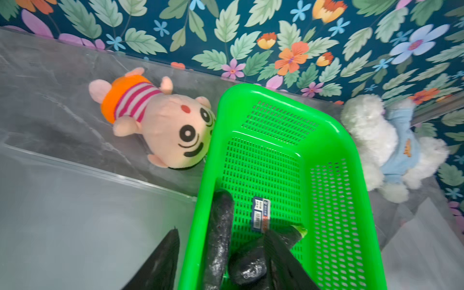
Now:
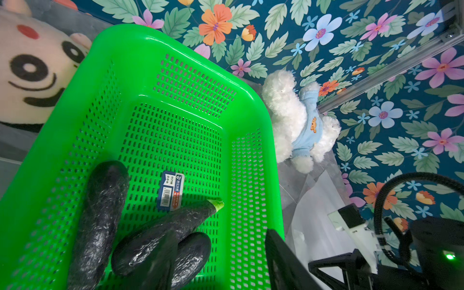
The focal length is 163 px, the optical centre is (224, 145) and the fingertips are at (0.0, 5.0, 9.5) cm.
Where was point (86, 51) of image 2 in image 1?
[208, 110]
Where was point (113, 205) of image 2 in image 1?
[229, 227]
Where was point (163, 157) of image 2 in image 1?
[252, 184]
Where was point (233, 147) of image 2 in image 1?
[311, 174]
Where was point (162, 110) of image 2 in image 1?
[248, 142]
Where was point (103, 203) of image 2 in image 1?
[224, 225]
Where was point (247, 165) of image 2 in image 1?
[331, 195]
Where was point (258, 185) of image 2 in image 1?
[347, 218]
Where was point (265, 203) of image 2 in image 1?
[358, 239]
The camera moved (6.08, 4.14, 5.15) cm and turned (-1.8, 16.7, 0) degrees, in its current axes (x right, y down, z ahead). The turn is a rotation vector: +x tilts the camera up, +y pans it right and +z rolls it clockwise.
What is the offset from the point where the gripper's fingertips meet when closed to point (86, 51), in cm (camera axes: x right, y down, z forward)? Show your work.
Same point in image 1: (208, 110)
Lens distortion: small
With the camera's turn undone = (208, 110) rotated by (1.8, -16.7, 0) degrees = (157, 102)
Parallax in x = 157 - 86 = 71 px
Pixels from centre = 157 - 224 = -67 px
Depth = (focal length × move right - pixels from centre × move ahead) / parallax = (163 × 6.08 - (-67) × 5.15) / 71 = (991.04 - (-345.05)) / 71 = 1336.09 / 71 = 18.8 cm
Right of the camera ≈ -15.9 cm
Down from the camera ≈ -10.2 cm
Offset = (right, down, depth) - fingertips = (-15.9, -10.2, 18.8) - (0.0, 5.0, 9.5) = (-15.9, -15.2, 9.3) cm
Between the fingers? no
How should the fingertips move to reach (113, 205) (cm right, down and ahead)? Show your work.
Same point in image 1: (229, 227)
Lens distortion: small
With the camera's turn undone = (229, 227) rotated by (1.8, -16.7, 0) degrees = (181, 223)
Parallax in x = 181 - 113 = 68 px
Pixels from centre = 181 - 224 = -43 px
Depth = (focal length × move right - pixels from centre × move ahead) / parallax = (163 × 6.08 - (-43) × 5.15) / 68 = (991.04 - (-221.45)) / 68 = 1212.49 / 68 = 17.8 cm
Right of the camera ≈ -12.1 cm
Down from the camera ≈ 6.1 cm
Offset = (right, down, depth) - fingertips = (-12.1, 6.1, 17.8) - (0.0, 5.0, 9.5) = (-12.1, 1.1, 8.3) cm
Between the fingers? no
